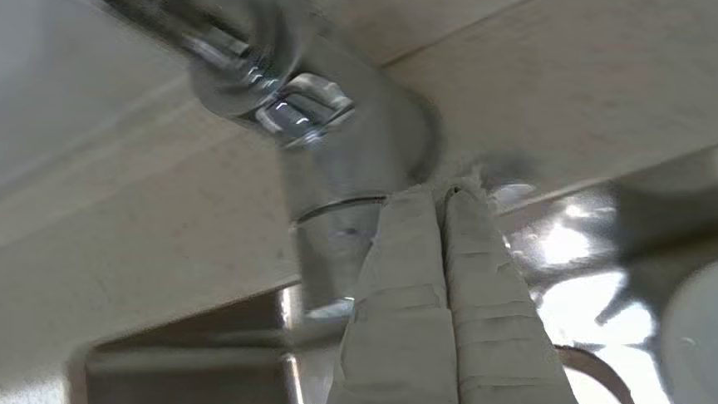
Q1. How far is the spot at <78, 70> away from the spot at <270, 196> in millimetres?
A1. 118

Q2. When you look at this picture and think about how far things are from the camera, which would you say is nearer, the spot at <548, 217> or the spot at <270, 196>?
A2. spot at <548, 217>

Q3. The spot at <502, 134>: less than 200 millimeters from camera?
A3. No

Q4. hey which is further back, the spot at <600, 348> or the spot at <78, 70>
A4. spot at <600, 348>

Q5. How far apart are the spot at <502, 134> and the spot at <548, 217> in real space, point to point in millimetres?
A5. 51

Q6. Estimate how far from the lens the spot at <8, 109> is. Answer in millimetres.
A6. 310

